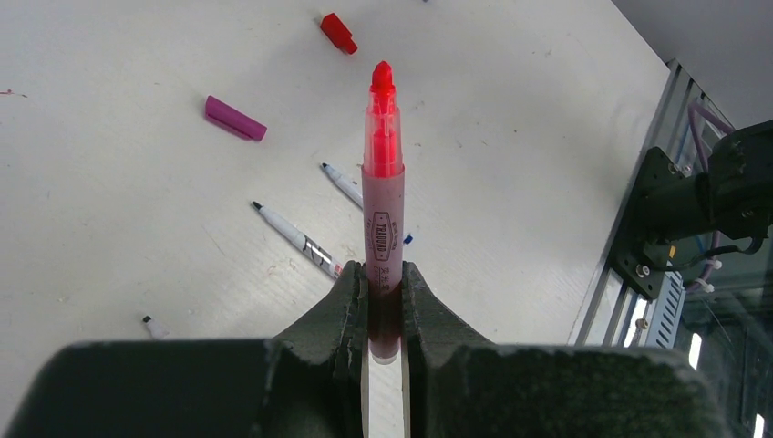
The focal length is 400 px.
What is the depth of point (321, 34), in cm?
32.3
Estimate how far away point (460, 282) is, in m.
0.32
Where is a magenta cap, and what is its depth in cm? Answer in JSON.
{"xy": [218, 111], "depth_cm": 26.0}
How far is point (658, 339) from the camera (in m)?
0.41
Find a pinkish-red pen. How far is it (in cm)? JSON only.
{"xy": [382, 163], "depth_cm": 9.5}
